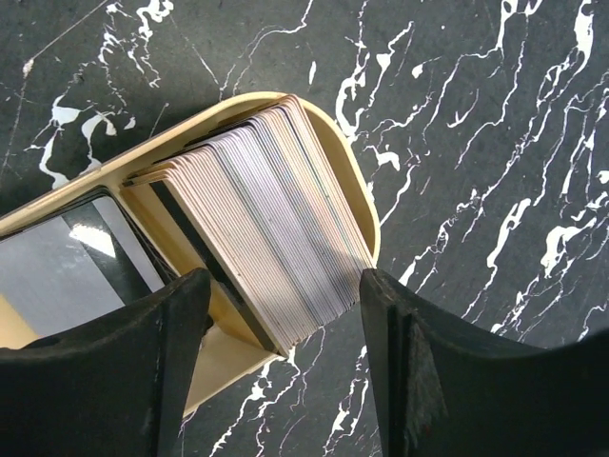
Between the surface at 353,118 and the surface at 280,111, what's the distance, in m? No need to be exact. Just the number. 0.08
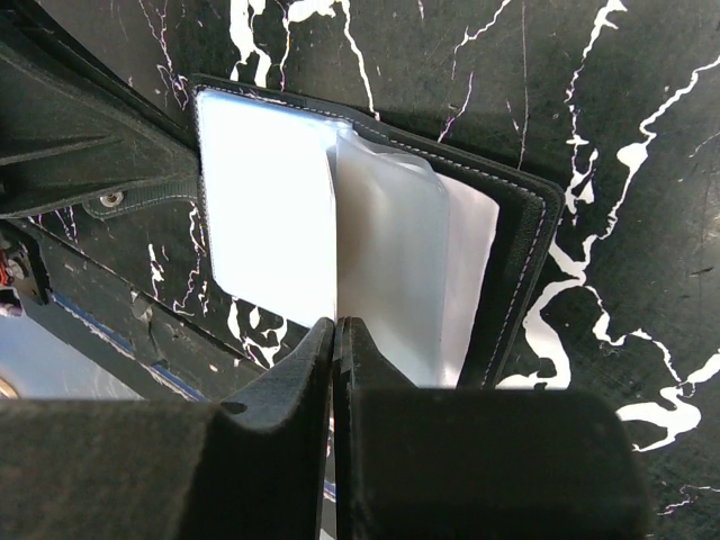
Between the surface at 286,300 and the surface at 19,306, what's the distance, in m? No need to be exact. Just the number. 0.38
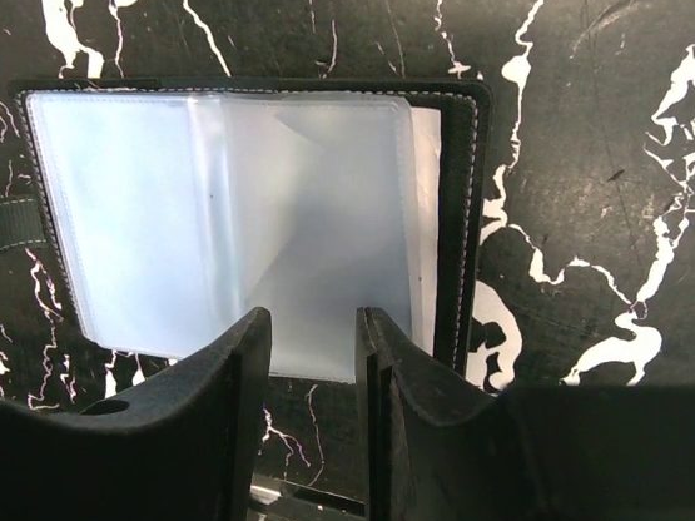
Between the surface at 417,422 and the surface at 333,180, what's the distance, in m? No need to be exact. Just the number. 0.09
